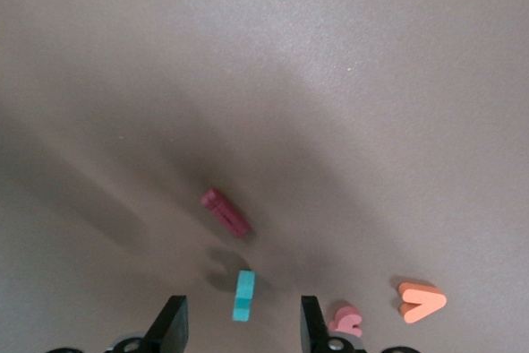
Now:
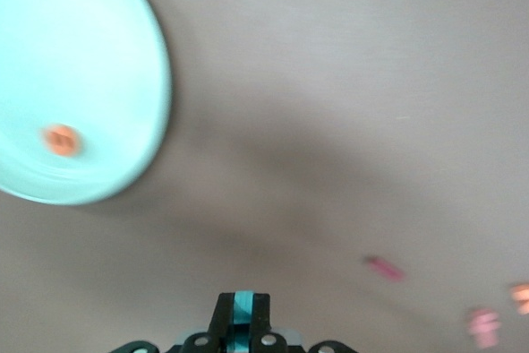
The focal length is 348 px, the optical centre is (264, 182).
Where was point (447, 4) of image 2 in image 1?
out of view
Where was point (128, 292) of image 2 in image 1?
out of view
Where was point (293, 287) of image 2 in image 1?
[71, 209]
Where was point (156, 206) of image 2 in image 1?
out of view
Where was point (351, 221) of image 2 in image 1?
[189, 118]
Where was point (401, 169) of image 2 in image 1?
[288, 50]
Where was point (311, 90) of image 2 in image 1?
out of view
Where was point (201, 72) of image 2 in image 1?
out of view
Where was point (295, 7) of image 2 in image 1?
out of view
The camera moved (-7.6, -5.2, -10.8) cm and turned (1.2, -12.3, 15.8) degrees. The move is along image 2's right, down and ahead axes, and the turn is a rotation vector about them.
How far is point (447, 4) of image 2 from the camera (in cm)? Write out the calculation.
In image 1: out of view, so can't triangulate
Estimated depth: about 22.7 cm
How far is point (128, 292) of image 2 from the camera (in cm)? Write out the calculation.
In image 1: out of view, so can't triangulate
Estimated depth: about 31.9 cm
